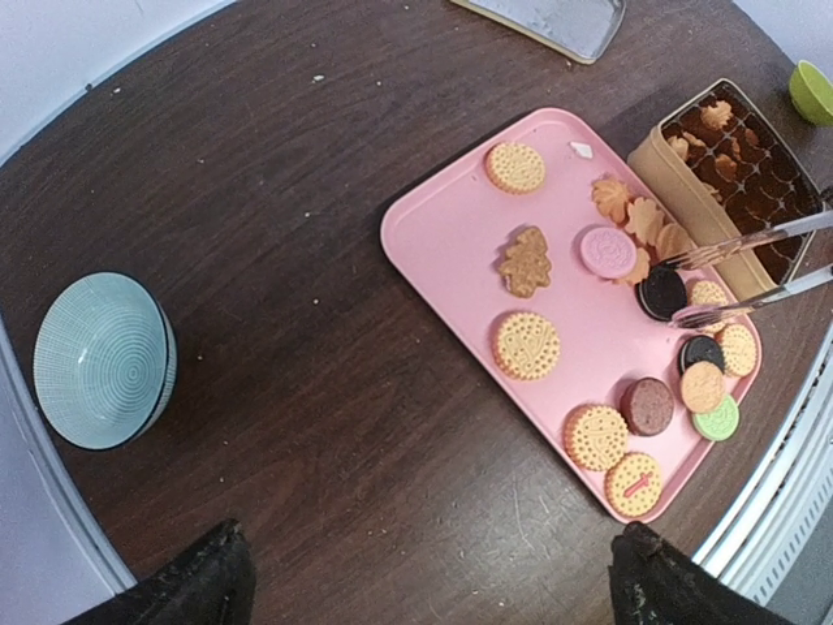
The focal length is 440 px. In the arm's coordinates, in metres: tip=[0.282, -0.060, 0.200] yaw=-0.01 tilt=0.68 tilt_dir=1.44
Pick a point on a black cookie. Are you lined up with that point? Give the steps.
Black cookie: pixel (661, 292)
Spot straight below the gripper: (404, 477)
Offset right in the image ≈ 0.203 m
Offset up in the image ≈ 0.134 m
Image right, in the arm's axes = (cos(yaw), sin(yaw)) = (cos(-0.01), sin(-0.01)) = (1.000, -0.010)
Image up, in the arm's axes = (-sin(yaw), cos(yaw)) = (0.010, 1.000)
Move = offset right × image right + offset up × image up = 0.203 × (1.000, -0.010) + 0.134 × (0.010, 1.000) = (0.204, 0.132) m
Goal = tip + move = (0.282, -0.060) + (0.204, 0.132) = (0.486, 0.072) m
Length of the move = √(0.204² + 0.132²) = 0.243 m
Lined up (within 0.02 m)? 0.243 ≥ 0.02, so no
